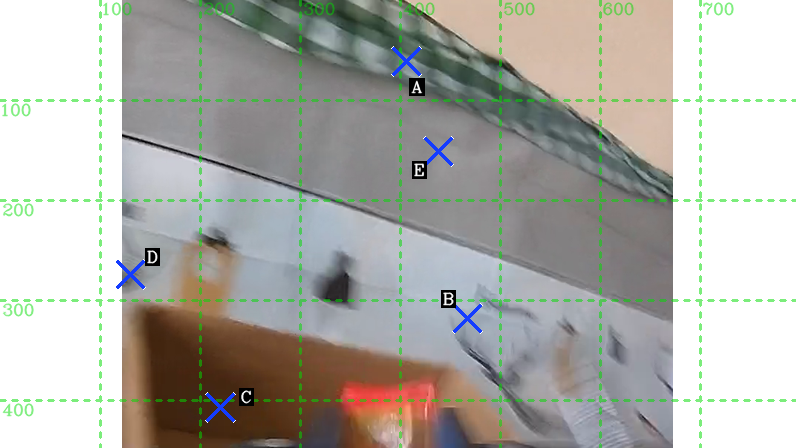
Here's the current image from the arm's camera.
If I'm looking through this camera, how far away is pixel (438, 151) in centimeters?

About 74.2 centimeters.

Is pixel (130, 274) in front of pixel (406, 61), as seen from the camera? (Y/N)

Y.

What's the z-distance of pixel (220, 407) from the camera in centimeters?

About 37.4 centimeters.

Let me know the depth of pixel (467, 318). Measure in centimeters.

About 79.2 centimeters.

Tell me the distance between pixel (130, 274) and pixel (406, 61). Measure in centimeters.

About 41.5 centimeters.

